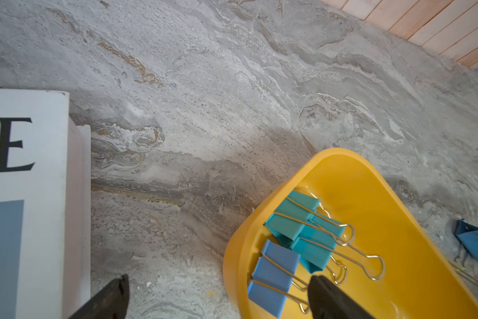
Q: fingertip offset to the LOEWE magazine located at x=6, y=142 in gripper frame, in cm? Leave out the unit. Use signs: + is right and up and forward.
=> (-12.1, +5.4, +4.2)
